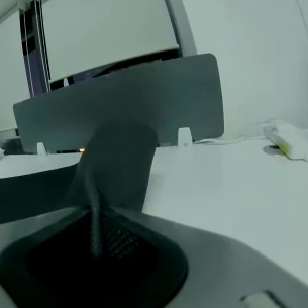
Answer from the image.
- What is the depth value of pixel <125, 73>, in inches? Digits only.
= 15.5
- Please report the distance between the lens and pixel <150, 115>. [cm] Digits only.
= 43.7
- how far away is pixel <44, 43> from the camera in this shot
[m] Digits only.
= 0.557
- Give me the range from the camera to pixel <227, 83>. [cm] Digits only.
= 46.5
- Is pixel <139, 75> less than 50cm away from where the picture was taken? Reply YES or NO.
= YES.
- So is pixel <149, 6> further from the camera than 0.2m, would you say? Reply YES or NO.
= YES.
